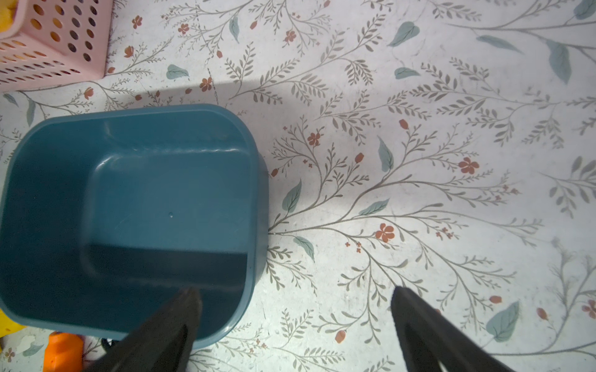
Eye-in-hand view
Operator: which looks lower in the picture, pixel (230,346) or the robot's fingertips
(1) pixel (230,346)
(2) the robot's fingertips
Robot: (1)
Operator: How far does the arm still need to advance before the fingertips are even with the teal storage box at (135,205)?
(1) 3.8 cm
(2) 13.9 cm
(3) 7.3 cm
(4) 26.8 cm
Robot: (2)
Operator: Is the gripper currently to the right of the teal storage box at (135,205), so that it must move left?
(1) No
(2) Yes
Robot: (2)
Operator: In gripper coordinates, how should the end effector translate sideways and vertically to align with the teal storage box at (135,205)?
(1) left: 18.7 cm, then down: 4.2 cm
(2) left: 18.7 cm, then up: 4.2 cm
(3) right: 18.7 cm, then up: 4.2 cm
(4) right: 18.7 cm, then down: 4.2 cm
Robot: (1)
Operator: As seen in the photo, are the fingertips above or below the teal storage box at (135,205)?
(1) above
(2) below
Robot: (2)
